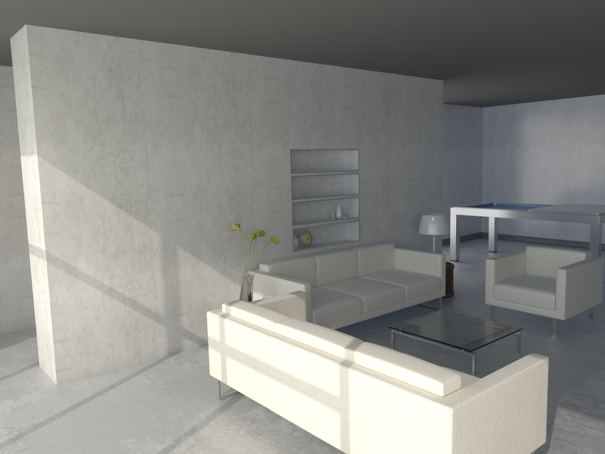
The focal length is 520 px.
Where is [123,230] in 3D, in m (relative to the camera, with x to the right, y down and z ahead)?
(-1.37, 0.02, 4.00)

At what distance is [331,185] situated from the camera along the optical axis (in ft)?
18.5

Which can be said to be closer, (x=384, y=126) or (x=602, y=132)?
(x=384, y=126)

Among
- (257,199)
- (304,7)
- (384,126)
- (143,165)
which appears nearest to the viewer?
(304,7)

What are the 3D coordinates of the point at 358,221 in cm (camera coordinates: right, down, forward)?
(61, -5, 565)

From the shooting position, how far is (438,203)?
21.4 feet

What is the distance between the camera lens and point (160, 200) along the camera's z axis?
13.7ft

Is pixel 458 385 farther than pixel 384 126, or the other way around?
pixel 384 126

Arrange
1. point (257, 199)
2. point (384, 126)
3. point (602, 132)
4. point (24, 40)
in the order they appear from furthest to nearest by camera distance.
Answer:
1. point (602, 132)
2. point (384, 126)
3. point (257, 199)
4. point (24, 40)

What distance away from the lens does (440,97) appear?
6.40 m

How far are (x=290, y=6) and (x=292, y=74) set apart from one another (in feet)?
5.55

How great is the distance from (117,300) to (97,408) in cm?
88

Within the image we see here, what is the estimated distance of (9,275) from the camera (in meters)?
5.00

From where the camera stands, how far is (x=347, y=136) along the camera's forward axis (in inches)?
214

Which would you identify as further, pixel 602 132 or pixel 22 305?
pixel 602 132

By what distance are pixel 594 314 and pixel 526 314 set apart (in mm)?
641

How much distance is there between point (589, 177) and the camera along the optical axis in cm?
860

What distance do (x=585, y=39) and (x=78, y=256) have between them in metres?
4.40

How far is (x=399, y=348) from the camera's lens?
14.2ft

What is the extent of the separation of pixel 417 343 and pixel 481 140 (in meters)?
6.60

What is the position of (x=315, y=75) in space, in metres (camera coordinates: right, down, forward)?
(0.12, -1.48, 5.10)

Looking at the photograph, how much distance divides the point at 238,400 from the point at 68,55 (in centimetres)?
264

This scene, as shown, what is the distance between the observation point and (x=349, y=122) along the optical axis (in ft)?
17.9
